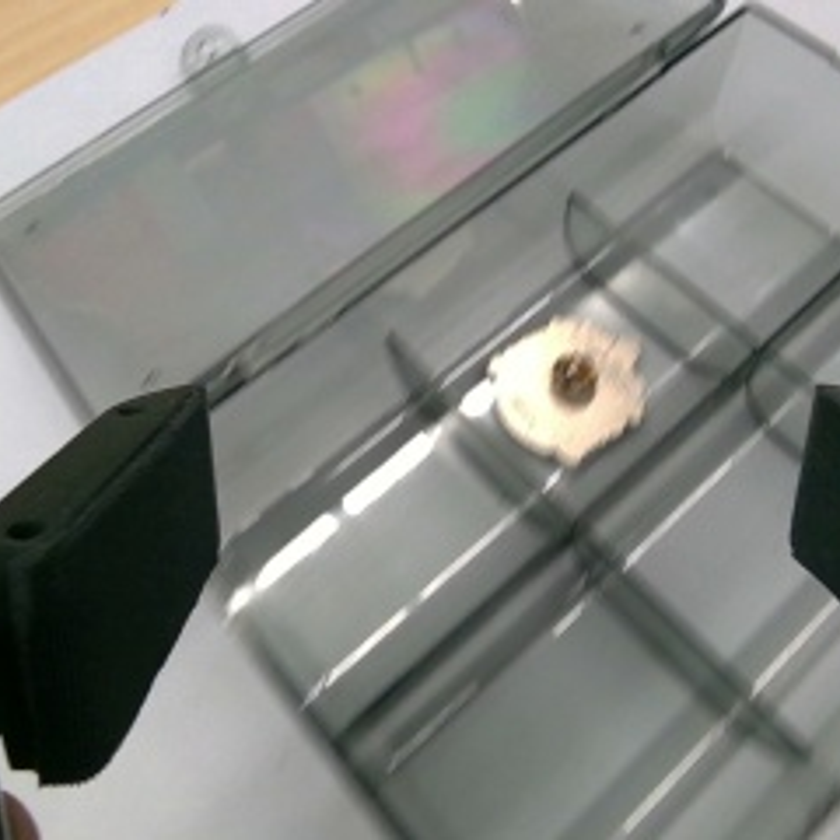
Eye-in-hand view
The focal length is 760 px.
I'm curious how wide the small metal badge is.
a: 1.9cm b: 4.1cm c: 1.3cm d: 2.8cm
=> b
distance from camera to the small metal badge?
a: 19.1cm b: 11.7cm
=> a
